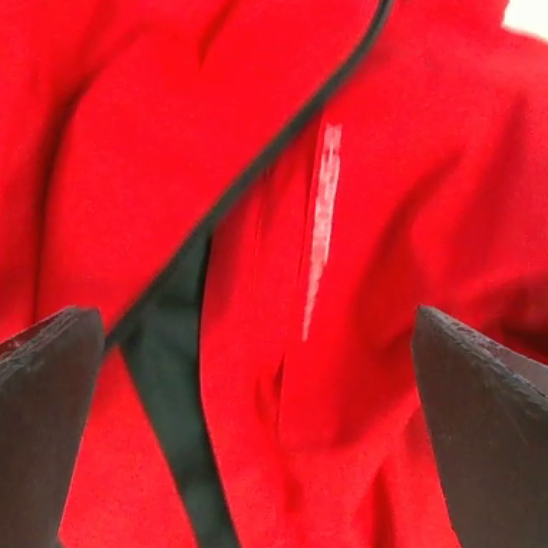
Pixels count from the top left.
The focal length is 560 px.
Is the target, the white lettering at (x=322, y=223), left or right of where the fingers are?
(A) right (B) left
A
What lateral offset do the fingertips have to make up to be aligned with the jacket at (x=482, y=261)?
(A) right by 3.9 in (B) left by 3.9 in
A
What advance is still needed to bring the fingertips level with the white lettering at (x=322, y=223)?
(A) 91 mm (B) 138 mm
A
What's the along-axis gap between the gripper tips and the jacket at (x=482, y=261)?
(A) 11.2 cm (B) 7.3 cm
B
